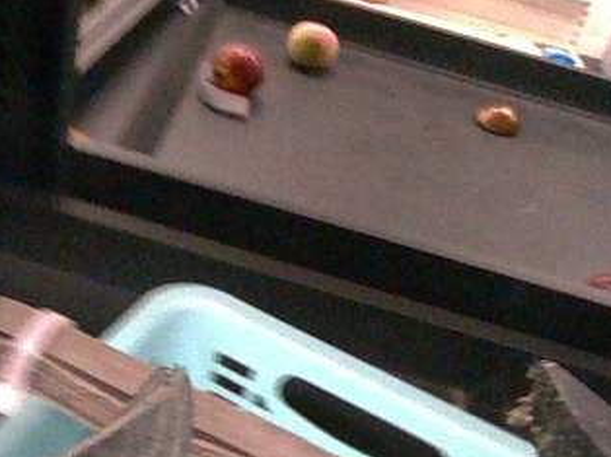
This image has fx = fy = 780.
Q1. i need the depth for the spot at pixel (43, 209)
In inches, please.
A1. 29.2 inches

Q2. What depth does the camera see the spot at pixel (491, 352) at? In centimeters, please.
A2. 74.9 centimeters

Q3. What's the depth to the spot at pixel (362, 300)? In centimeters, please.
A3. 74.4 centimeters

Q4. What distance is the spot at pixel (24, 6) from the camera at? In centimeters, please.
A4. 65.8 centimeters

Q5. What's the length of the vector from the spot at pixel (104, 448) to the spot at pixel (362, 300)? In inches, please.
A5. 26.3 inches

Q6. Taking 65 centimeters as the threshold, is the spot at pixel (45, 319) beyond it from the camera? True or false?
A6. False

